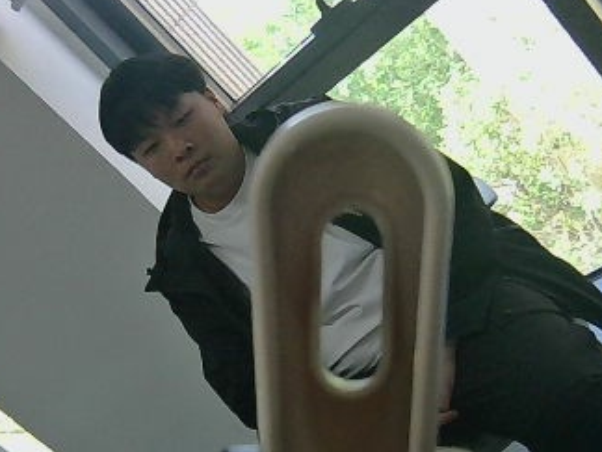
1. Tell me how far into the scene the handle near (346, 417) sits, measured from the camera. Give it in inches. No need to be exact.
6 in
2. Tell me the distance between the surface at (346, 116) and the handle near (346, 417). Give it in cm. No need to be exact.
5 cm
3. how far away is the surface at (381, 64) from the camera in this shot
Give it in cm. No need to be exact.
215 cm
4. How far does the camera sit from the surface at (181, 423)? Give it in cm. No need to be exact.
222 cm
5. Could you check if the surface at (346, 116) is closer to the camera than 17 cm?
yes
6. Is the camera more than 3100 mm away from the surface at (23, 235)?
no
